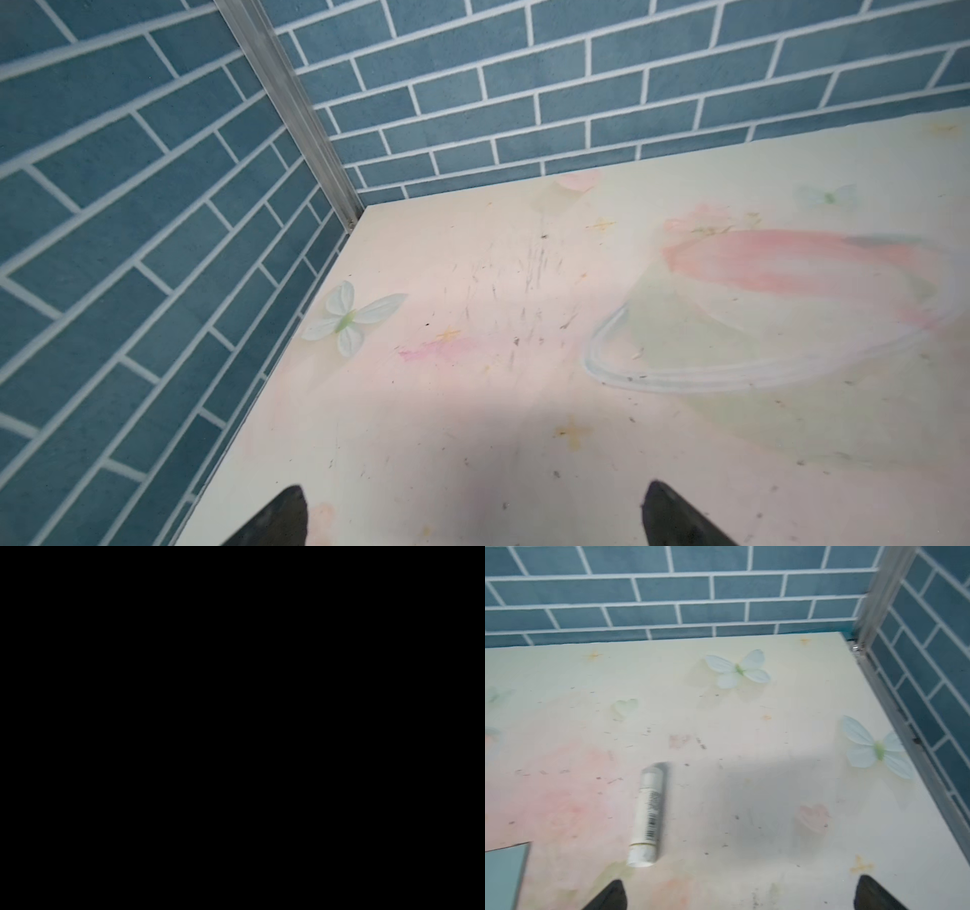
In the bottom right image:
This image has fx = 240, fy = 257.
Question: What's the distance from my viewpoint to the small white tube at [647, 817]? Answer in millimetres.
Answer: 252 millimetres

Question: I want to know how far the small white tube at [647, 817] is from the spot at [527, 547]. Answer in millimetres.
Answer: 403 millimetres

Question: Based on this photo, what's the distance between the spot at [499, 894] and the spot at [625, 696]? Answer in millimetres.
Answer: 256 millimetres

